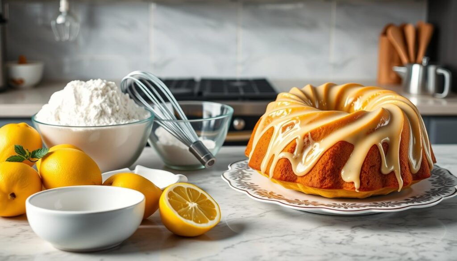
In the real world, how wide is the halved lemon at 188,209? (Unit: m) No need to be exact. I'd put it at 0.08 meters.
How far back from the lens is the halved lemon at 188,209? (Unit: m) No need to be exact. 0.99 meters or so.
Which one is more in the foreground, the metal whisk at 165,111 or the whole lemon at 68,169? The whole lemon is closer.
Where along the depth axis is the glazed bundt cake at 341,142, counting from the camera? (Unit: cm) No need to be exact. Depth: 105 centimeters.
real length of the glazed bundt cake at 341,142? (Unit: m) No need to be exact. About 0.24 meters.
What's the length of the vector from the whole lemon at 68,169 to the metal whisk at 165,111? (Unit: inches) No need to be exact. My estimate is 11 inches.
